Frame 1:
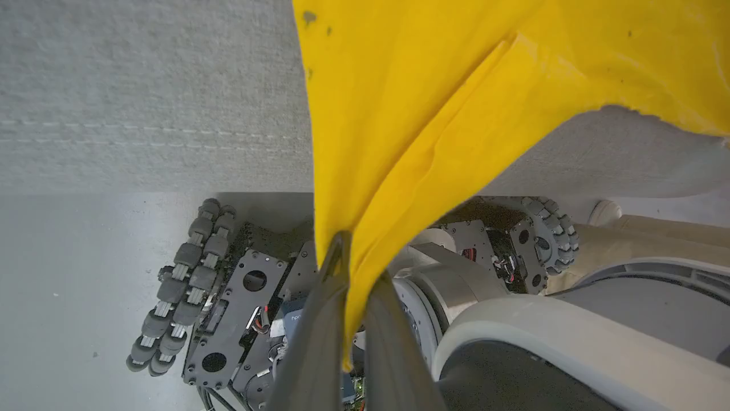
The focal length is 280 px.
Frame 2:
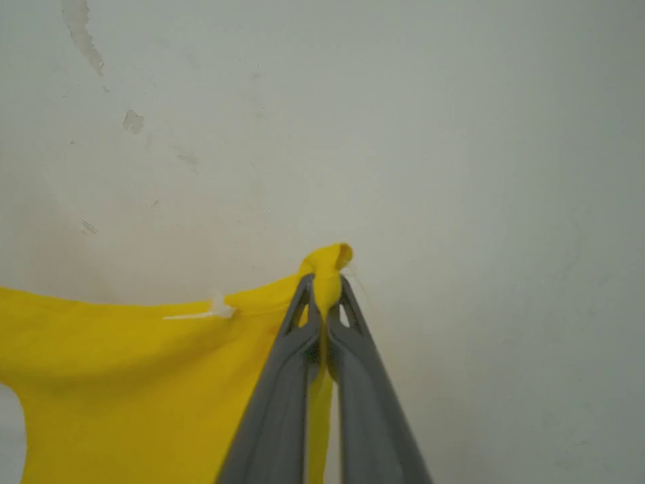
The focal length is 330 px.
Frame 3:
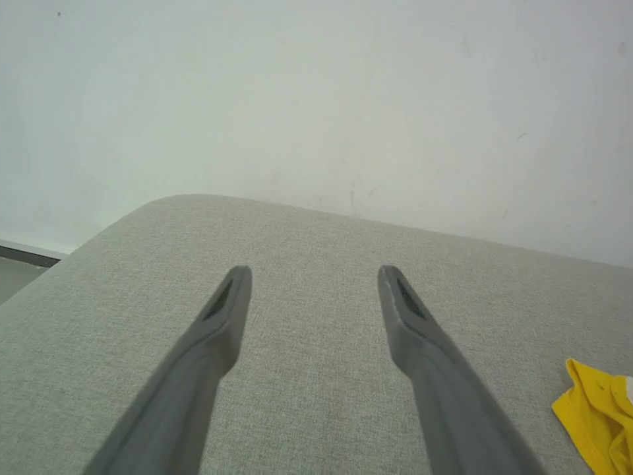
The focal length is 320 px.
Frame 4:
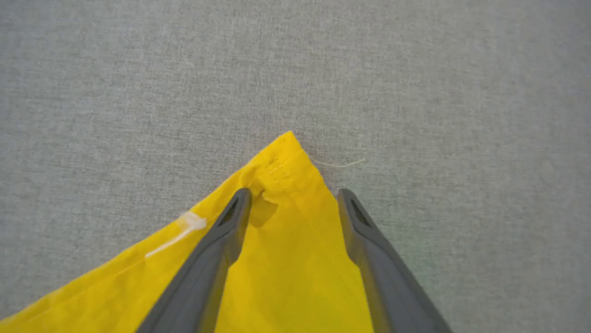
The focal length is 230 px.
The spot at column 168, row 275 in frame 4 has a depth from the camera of 0.098 m.
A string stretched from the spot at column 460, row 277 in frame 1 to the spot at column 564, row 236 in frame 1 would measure 0.295 m.
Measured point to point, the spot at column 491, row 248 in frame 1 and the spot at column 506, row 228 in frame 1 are 0.055 m apart.
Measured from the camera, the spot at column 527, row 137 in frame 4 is 0.130 m away.
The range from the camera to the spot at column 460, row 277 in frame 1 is 0.345 m.
